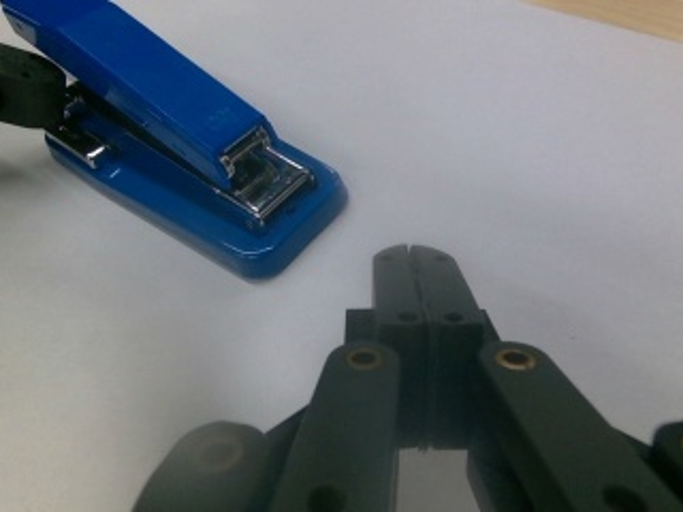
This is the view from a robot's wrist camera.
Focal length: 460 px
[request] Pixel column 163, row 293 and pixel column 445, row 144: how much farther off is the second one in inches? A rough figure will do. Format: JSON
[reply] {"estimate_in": 1}
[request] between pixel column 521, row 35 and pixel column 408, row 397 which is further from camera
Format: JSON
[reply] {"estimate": "pixel column 521, row 35"}
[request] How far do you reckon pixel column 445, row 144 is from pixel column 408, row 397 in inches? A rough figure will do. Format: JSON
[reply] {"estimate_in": 5}
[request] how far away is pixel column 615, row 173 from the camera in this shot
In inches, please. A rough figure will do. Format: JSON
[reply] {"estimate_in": 6}
